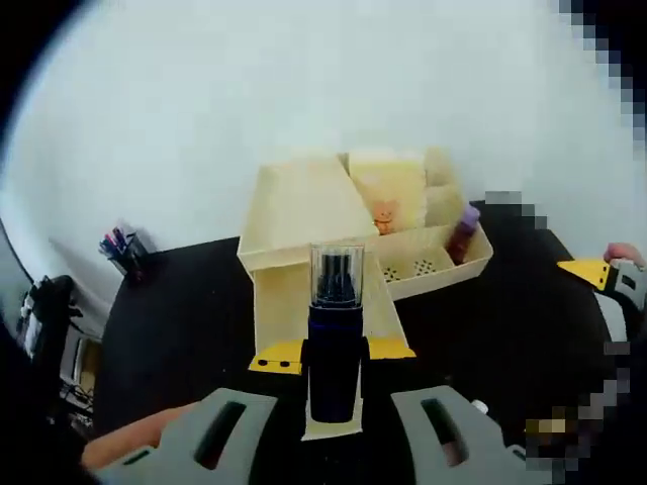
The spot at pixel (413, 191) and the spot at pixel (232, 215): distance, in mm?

343 millimeters

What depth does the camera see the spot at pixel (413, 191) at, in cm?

30.8 centimeters

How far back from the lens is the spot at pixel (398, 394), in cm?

5.3 centimeters

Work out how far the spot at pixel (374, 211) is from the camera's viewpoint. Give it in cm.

32.5 centimeters

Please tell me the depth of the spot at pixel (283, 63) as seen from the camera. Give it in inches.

8.9 inches

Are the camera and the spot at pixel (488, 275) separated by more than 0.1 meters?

yes

